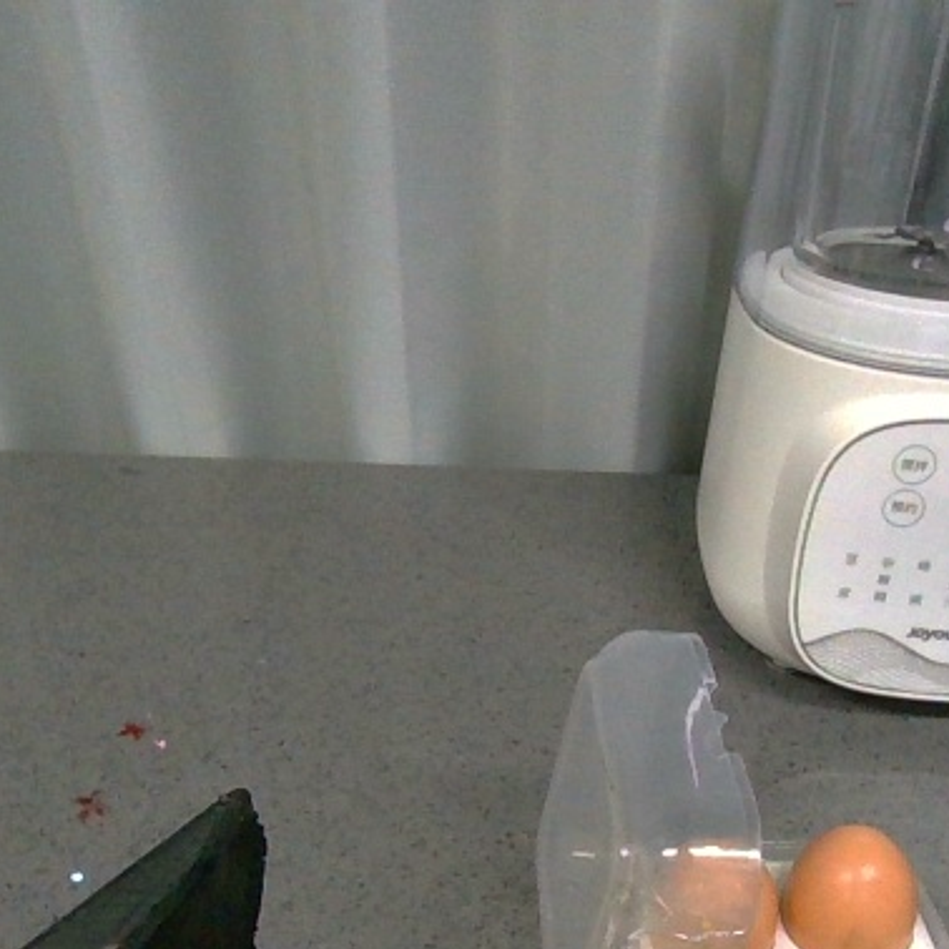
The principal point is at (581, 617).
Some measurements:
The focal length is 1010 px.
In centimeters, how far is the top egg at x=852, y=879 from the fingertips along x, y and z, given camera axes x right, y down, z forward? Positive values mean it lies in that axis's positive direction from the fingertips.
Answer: (7.5, 6.0, 20.9)
